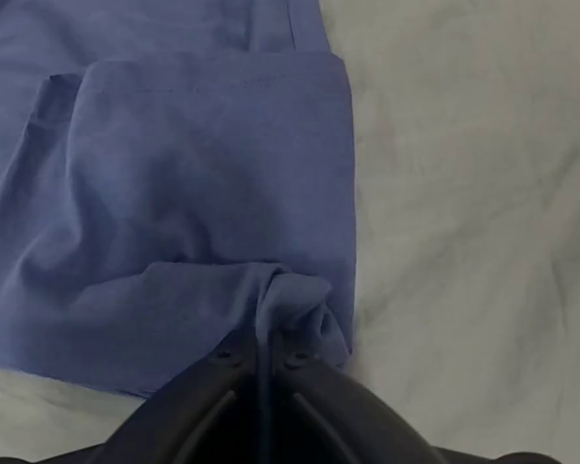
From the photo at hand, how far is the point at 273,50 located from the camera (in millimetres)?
178

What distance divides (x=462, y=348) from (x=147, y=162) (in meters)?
0.146

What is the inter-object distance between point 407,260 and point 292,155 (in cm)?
6.4

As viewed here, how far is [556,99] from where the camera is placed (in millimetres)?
147

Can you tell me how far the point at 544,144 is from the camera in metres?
0.140

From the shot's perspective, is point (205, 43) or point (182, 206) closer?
point (182, 206)

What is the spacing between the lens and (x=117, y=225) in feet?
0.498

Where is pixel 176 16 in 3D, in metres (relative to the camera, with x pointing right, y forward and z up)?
(-0.071, 0.201, 0.135)

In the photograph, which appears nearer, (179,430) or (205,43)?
(179,430)

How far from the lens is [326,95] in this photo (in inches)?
6.40

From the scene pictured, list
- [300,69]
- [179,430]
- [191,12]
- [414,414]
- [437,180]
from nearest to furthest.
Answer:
1. [179,430]
2. [414,414]
3. [437,180]
4. [300,69]
5. [191,12]

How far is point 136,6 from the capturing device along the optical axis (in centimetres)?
21.2

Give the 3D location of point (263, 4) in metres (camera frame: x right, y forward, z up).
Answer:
(-0.014, 0.192, 0.133)

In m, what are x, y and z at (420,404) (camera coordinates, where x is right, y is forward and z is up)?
(0.046, 0.119, -0.061)

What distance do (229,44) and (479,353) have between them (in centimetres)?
18.9

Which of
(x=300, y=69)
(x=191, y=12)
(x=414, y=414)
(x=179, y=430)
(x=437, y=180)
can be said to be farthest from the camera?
(x=191, y=12)

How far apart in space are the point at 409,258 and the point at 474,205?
34mm

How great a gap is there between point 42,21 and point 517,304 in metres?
0.362

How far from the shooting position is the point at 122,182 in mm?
151

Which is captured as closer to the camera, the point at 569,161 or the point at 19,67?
the point at 569,161

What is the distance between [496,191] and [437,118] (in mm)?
41

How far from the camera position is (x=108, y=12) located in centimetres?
21.5

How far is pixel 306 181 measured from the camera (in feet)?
0.494
